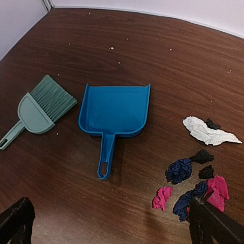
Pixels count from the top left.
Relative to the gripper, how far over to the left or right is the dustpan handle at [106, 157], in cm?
Left by 0.6 cm
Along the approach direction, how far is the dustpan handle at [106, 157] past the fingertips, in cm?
16.3 cm
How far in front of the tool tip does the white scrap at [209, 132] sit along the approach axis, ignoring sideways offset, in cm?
16.9 cm
